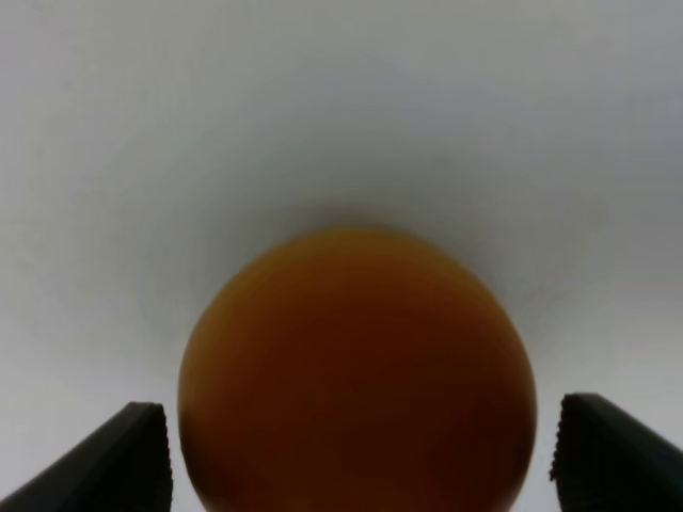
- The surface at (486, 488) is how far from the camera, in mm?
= 101
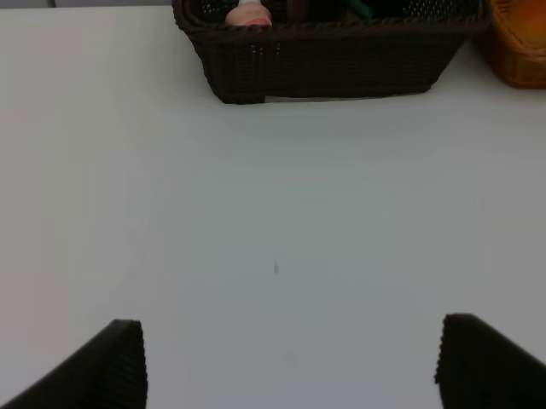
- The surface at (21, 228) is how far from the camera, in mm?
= 449
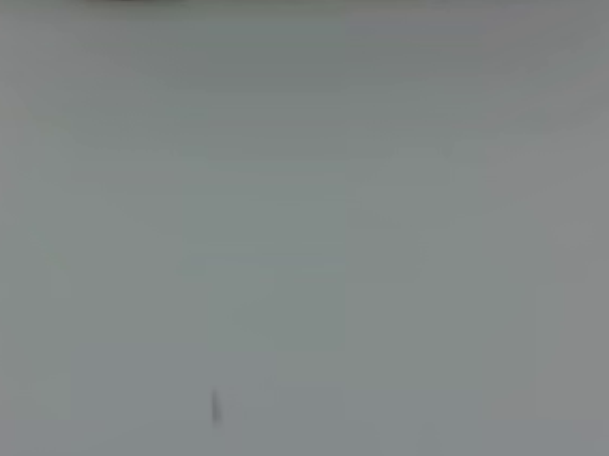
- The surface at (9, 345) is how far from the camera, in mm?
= 446
